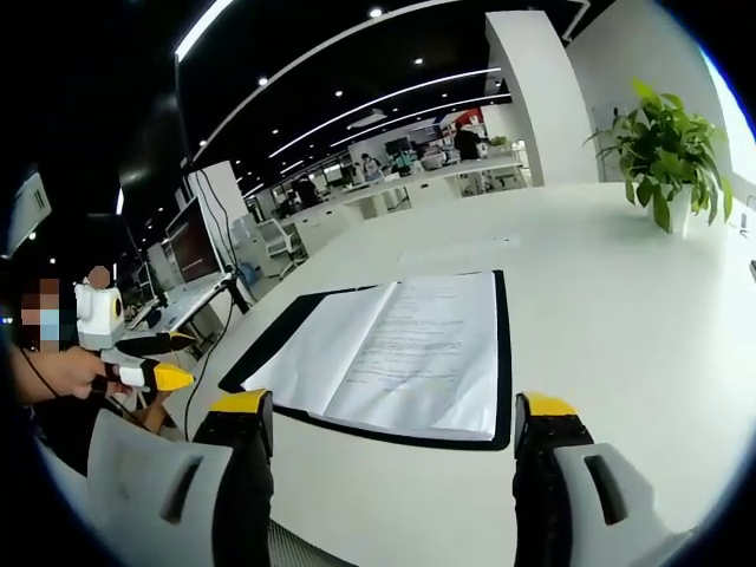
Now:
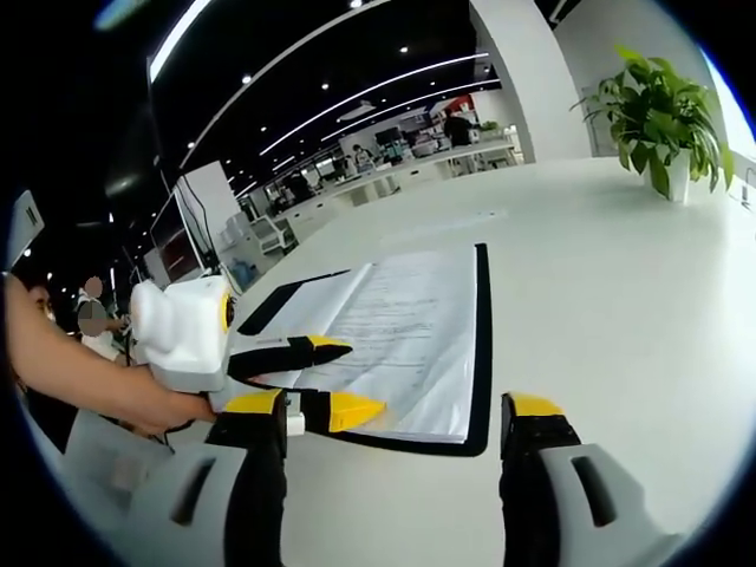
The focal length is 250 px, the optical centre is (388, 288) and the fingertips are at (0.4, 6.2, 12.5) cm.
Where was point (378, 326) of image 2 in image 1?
[410, 342]
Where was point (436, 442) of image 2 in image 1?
[468, 438]
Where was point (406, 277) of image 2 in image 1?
[432, 298]
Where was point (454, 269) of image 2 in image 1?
[475, 294]
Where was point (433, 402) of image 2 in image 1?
[466, 406]
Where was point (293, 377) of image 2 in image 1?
[334, 384]
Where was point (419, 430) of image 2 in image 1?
[456, 429]
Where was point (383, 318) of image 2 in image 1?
[414, 334]
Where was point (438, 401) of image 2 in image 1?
[471, 405]
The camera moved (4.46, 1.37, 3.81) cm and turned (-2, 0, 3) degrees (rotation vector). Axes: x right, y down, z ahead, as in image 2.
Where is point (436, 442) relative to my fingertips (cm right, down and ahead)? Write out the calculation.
In image 1: (468, 438)
Lens distortion: too large to triangulate
Depth by eye ≈ 15.3 cm
Right of the camera ≈ 3.5 cm
Down from the camera ≈ 11.1 cm
Offset = (right, down, depth) − fingertips = (3.5, 11.1, 15.3) − (0.4, 6.2, 12.5) = (3.1, 4.9, 2.8) cm
Is that point where the fingertips would close? no
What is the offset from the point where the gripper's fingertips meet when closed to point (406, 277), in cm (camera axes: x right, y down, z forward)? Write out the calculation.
In image 1: (432, 298)
Lens distortion: small
With the camera's turn undone = (432, 298) rotated by (2, 0, -3) degrees = (432, 287)
Disparity in x = 432 − 406 = 26 px
Pixels from centre = 432 − 388 = 44 px
Depth = (focal length × move right − pixels from centre × move ahead) ÷ disparity = (250 × 4.46 − 44 × 3.81) ÷ 26 = (1115 − 167.64) ÷ 26 = 947.36 ÷ 26 = 36.4 cm
Right of the camera ≈ 2.8 cm
Down from the camera ≈ -1.7 cm
Offset = (right, down, depth) − fingertips = (2.8, -1.7, 36.4) − (0.4, 6.2, 12.5) = (2.4, -7.9, 23.9) cm
Is that point where the fingertips would close? no
